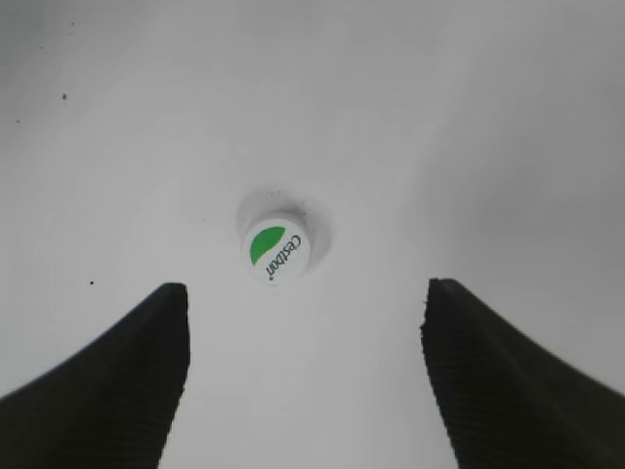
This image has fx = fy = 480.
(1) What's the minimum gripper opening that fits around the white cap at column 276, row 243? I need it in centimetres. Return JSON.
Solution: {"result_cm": 3}
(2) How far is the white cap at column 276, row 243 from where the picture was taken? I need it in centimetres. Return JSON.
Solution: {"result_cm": 21}
